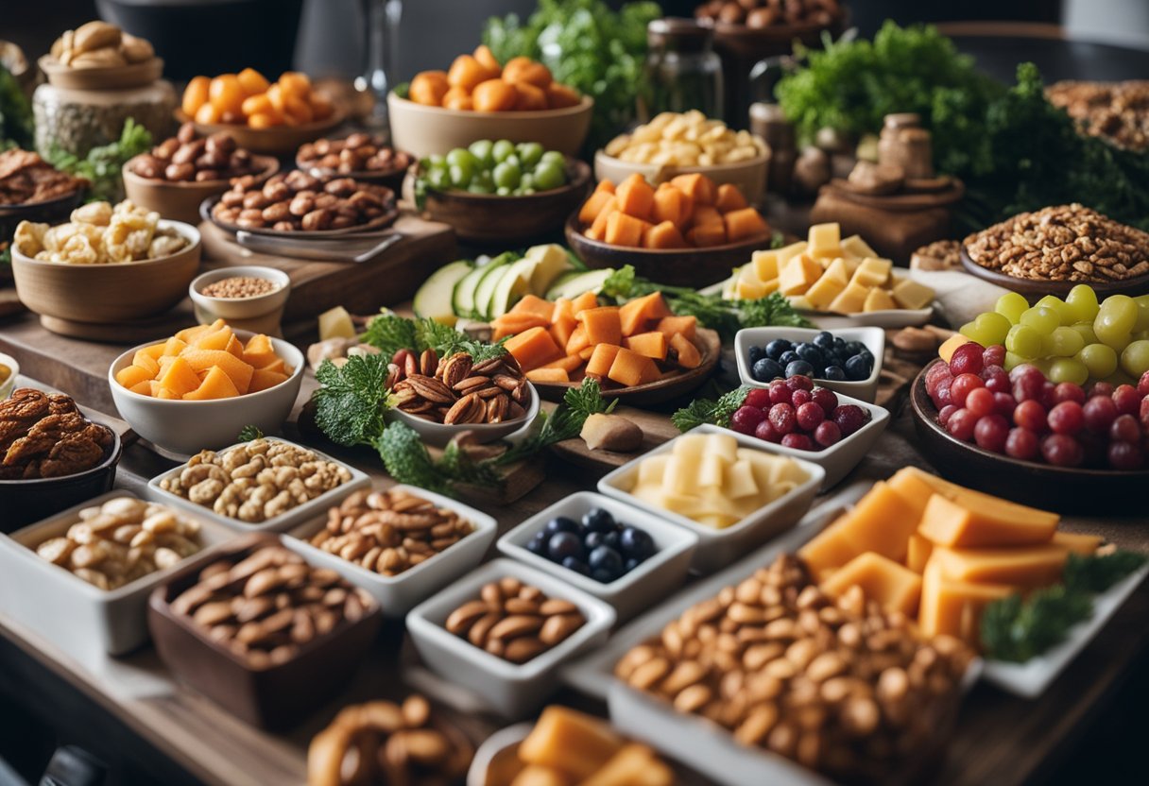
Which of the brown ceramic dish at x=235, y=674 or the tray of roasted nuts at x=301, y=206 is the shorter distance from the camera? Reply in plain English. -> The brown ceramic dish, I think.
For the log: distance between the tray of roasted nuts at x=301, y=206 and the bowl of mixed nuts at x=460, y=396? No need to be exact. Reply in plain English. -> I'd say 13 inches.
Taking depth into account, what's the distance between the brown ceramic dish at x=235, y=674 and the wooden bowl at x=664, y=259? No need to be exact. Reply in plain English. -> The distance is about 24 inches.
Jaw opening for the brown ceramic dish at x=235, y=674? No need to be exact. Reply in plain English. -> About 4 inches, judging by the image.
